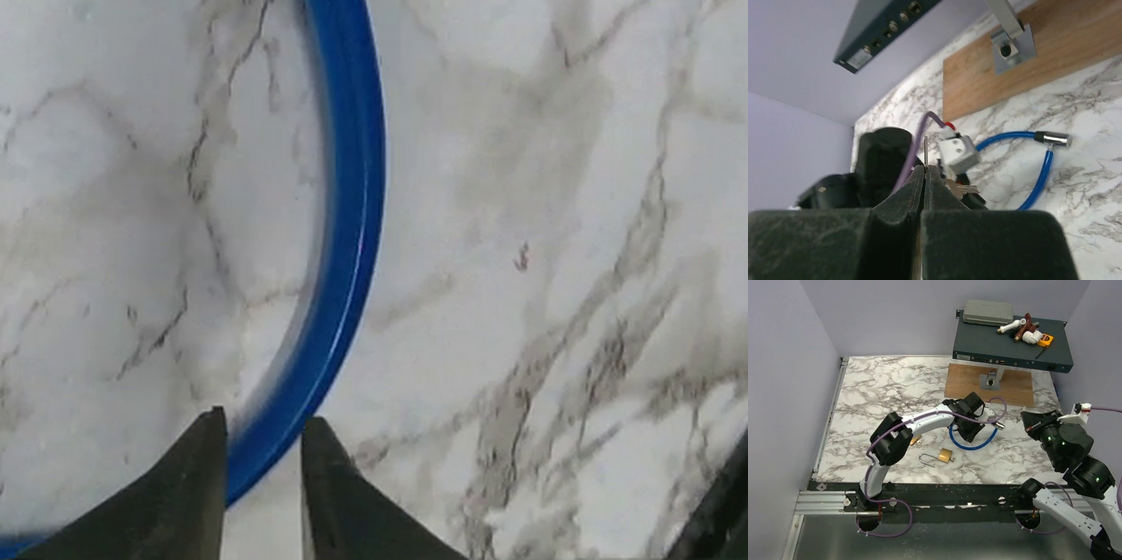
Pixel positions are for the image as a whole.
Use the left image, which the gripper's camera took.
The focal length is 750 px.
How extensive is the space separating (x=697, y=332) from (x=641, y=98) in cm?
7.6

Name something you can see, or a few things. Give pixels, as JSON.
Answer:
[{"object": "blue cable", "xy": [353, 215]}]

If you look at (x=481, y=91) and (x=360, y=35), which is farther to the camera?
(x=481, y=91)

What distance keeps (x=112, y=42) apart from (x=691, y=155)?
0.508ft

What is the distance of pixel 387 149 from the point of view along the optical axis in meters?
0.188

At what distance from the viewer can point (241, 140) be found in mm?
175

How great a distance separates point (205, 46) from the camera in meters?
0.167

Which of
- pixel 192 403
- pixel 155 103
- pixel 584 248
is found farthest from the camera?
pixel 584 248

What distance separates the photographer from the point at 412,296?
20.1cm

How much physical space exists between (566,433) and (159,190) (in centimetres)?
14.1

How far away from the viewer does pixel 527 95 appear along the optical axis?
0.196m

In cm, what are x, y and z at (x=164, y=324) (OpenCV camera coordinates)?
(-5.2, 1.1, 18.1)

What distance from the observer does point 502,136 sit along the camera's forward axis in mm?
197

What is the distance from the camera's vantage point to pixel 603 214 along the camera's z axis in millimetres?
214

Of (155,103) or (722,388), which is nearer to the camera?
(155,103)

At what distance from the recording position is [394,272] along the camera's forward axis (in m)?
0.198

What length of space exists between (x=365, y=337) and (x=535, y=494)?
0.268 ft

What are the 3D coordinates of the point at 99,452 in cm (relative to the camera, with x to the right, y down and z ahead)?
(-7.1, 4.4, 18.4)
